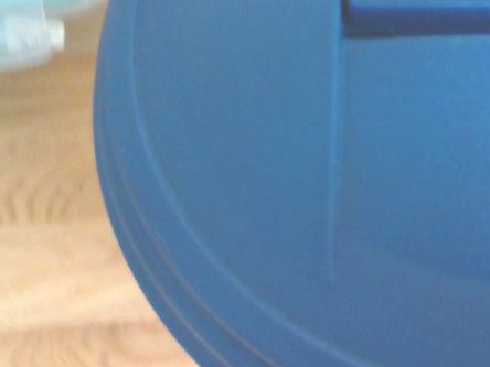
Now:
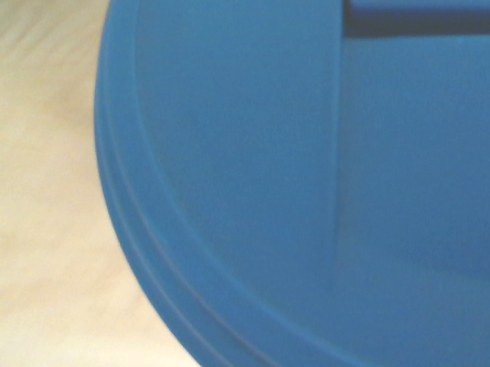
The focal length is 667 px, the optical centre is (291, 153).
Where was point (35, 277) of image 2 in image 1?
out of view
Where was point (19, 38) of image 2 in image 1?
out of view
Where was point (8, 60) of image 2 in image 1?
out of view
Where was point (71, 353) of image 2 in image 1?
out of view
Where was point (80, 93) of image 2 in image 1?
out of view
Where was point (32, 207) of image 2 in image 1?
out of view
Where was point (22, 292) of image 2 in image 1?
out of view
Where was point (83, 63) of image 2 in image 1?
out of view
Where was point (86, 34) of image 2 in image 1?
out of view
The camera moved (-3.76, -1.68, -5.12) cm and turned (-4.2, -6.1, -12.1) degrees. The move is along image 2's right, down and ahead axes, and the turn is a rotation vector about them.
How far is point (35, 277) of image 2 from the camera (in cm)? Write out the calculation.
Same point in image 1: out of view, so can't triangulate
Depth by eye: about 36.7 cm
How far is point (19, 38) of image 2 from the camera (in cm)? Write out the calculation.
Same point in image 1: out of view, so can't triangulate
Depth by eye: about 42.0 cm
